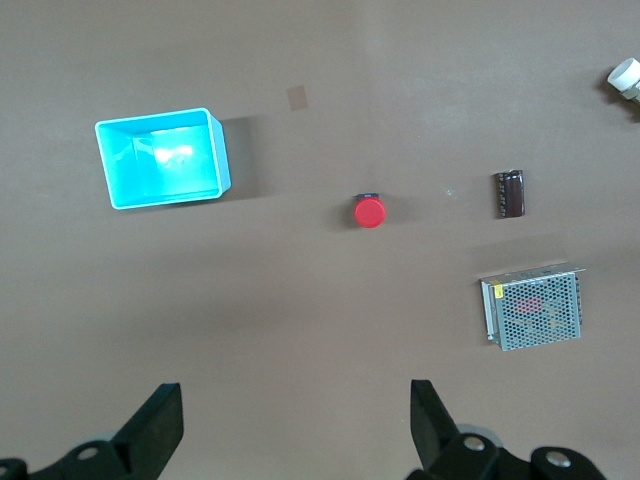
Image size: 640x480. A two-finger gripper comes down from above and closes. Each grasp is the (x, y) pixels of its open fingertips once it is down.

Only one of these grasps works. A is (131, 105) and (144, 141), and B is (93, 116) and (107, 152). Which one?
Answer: A

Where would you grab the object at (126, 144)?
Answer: [[156, 107], [161, 135]]

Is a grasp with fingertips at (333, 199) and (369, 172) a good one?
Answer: No

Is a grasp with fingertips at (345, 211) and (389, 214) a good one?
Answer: Yes

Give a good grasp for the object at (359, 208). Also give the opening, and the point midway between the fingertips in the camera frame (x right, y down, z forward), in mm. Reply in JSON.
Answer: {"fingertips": [[349, 222], [386, 197]], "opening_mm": 58, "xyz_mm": [59, -45, 510]}

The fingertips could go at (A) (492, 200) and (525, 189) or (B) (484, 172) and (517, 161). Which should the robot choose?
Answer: A

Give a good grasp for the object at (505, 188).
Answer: [[491, 196], [526, 190]]

